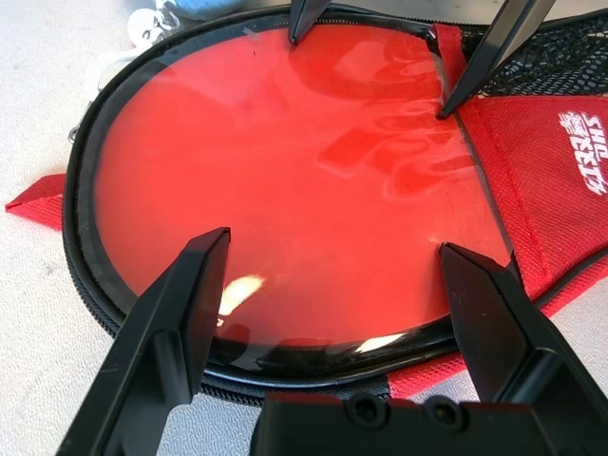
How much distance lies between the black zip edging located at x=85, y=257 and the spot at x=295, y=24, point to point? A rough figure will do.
around 14 centimeters
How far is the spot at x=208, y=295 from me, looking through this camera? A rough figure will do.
around 10 centimeters
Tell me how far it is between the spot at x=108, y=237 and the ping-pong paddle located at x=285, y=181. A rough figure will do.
around 6 centimeters
